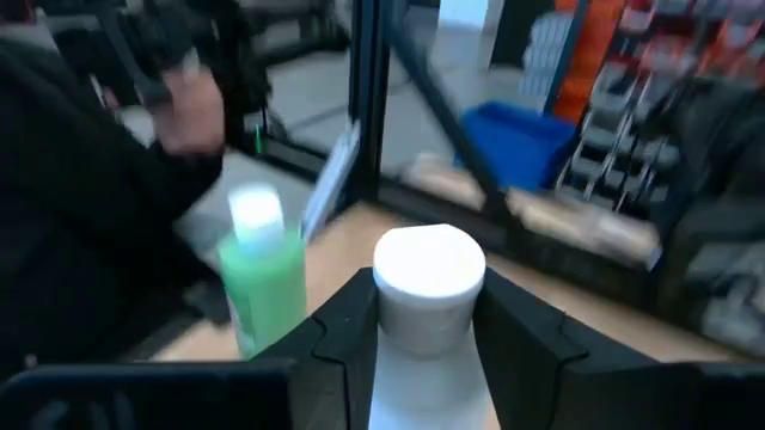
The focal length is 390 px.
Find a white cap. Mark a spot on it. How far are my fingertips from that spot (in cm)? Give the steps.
Where the fingertips would meet: at (421, 283), depth ≈ 10.9 cm
White cap: at (428, 257), depth ≈ 9.3 cm
Forward = object depth - fingertip depth = 9.3 - 10.9 = -1.6 cm
Right of the fingertips ≈ 0.0 cm
Down from the fingertips ≈ -0.9 cm
Straight-line distance = √(forward² + right² + down²) = √((-1.6)² + 0.0² + (-0.9)²) = 1.8 cm
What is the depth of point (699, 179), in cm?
31.6
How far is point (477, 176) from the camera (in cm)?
39.3
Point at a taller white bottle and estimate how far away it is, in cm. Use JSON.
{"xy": [432, 392], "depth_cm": 9.6}
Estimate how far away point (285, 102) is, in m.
3.06
